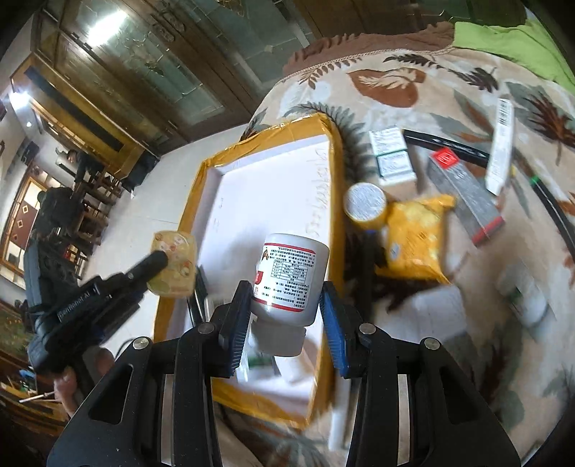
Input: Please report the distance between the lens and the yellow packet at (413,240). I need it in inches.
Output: 6.0 inches
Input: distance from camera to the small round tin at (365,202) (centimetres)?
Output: 18.5 centimetres
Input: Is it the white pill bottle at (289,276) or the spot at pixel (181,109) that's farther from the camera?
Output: The spot at pixel (181,109)
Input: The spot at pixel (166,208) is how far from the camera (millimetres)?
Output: 1469 millimetres
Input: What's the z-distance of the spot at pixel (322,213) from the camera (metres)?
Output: 0.227 metres
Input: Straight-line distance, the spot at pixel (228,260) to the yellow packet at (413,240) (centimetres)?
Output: 20.9 centimetres
